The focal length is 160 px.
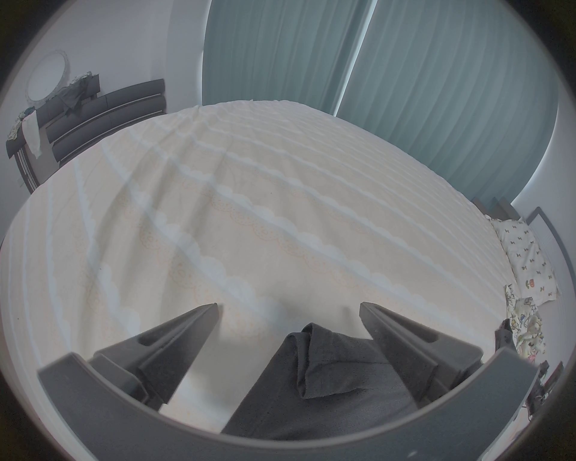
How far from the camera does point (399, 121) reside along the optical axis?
832 millimetres

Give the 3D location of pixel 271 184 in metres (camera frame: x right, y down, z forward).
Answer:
(-0.020, -0.061, 0.201)

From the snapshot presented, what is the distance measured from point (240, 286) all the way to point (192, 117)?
47.3 cm

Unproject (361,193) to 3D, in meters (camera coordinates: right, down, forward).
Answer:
(0.123, -0.062, 0.242)

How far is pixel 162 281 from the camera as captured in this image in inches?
3.78

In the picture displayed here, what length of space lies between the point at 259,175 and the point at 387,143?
858mm

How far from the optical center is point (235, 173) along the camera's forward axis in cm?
20.0

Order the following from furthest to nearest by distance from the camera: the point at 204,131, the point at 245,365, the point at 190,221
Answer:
the point at 204,131 → the point at 190,221 → the point at 245,365

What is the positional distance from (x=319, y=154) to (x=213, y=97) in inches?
77.07

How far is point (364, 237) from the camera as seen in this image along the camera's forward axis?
177 millimetres

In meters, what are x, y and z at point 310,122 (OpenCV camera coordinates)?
(0.087, -0.407, 0.510)

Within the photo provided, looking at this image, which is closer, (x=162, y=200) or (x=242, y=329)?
(x=242, y=329)

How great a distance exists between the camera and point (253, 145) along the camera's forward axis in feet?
0.886

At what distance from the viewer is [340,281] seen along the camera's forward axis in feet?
0.438

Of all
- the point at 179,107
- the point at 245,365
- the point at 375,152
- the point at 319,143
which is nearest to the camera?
the point at 245,365

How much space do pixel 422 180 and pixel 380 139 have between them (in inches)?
16.11

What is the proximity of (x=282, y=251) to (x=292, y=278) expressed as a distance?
0.027m

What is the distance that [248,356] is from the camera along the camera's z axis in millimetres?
84

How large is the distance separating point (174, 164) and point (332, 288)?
0.837ft

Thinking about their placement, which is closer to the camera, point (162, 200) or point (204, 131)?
point (162, 200)

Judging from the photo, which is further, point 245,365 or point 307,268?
point 307,268

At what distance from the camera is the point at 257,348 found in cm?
8.8

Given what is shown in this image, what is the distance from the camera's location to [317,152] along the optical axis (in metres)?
0.313
